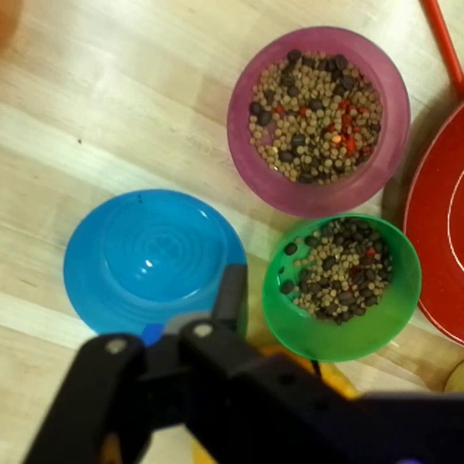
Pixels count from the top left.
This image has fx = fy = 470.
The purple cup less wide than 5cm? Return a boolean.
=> False
